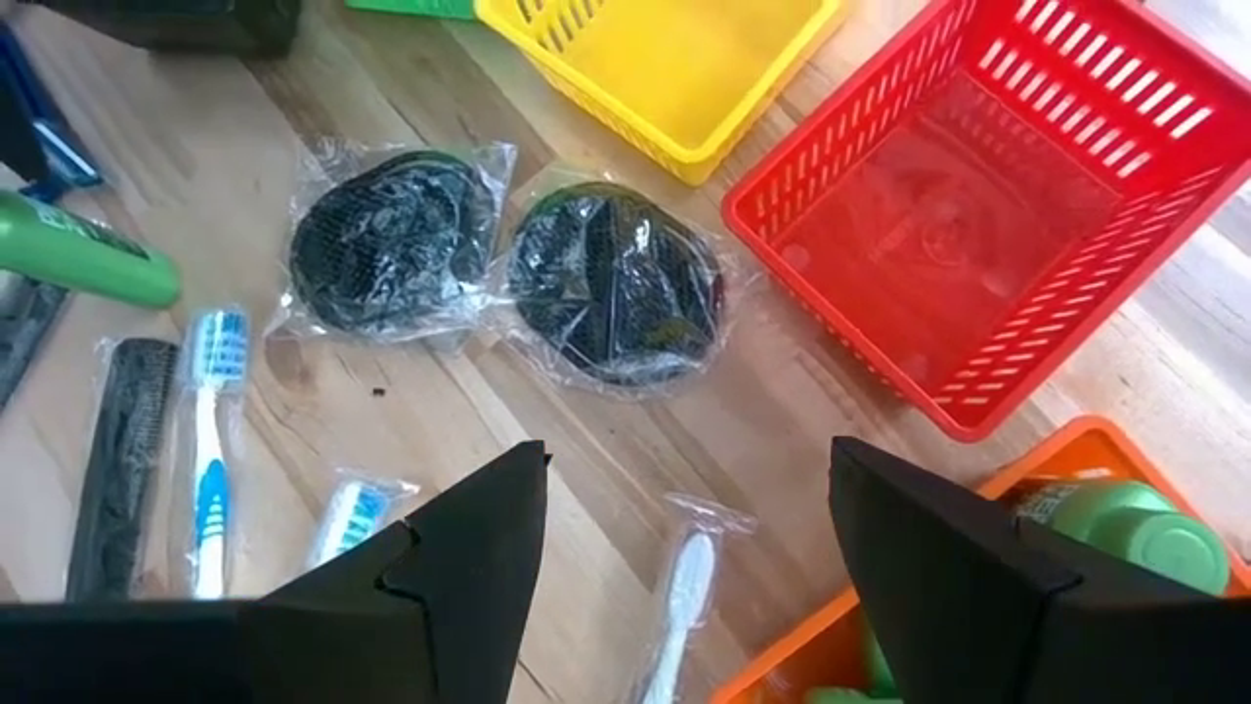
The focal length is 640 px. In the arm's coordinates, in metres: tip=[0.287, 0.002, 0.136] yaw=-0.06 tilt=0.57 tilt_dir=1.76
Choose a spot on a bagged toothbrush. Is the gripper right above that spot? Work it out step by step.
Bagged toothbrush: at (710, 521)
Spot straight below the gripper: (723, 470)
Error right in the image ≈ -0.006 m
Error up in the image ≈ -0.020 m
Image right, in the arm's axes = (cos(yaw), sin(yaw)) = (cos(-0.06), sin(-0.06)) = (0.998, -0.060)
Image up, in the arm's axes = (-sin(yaw), cos(yaw)) = (0.060, 0.998)
Move = error right × image right + error up × image up = -0.006 × (0.998, -0.060) + (-0.020) × (0.060, 0.998) = (-0.007, -0.020) m
New position = tip + move = (0.287, 0.002) + (-0.007, -0.020) = (0.280, -0.018) m
Distance to move = √((-0.007)² + (-0.020)²) = 0.021 m
Lined up (within 0.02 m)? 0.021 ≥ 0.02, so no
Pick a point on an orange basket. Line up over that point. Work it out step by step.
Orange basket: at (1097, 440)
Spot straight below the gripper: (723, 470)
Error right in the image ≈ 0.116 m
Error up in the image ≈ 0.008 m
Image right, in the arm's axes = (cos(yaw), sin(yaw)) = (cos(-0.06), sin(-0.06)) = (0.998, -0.060)
Image up, in the arm's axes = (-sin(yaw), cos(yaw)) = (0.060, 0.998)
Move = error right × image right + error up × image up = 0.116 × (0.998, -0.060) + 0.008 × (0.060, 0.998) = (0.116, 0.001) m
New position = tip + move = (0.287, 0.002) + (0.116, 0.001) = (0.403, 0.003) m
Distance to move = √(0.116² + 0.001²) = 0.116 m
Lined up before the move (within 0.02 m)? 0.116 ≥ 0.02, so no
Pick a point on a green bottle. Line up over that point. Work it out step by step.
Green bottle: at (59, 247)
Spot straight below the gripper: (723, 470)
Error right in the image ≈ -0.249 m
Error up in the image ≈ 0.083 m
Image right, in the arm's axes = (cos(yaw), sin(yaw)) = (cos(-0.06), sin(-0.06)) = (0.998, -0.060)
Image up, in the arm's axes = (-sin(yaw), cos(yaw)) = (0.060, 0.998)
Move = error right × image right + error up × image up = -0.249 × (0.998, -0.060) + 0.083 × (0.060, 0.998) = (-0.244, 0.098) m
New position = tip + move = (0.287, 0.002) + (-0.244, 0.098) = (0.043, 0.100) m
Distance to move = √((-0.244)² + 0.098²) = 0.263 m
Lined up before the move (within 0.02 m)? 0.263 ≥ 0.02, so no
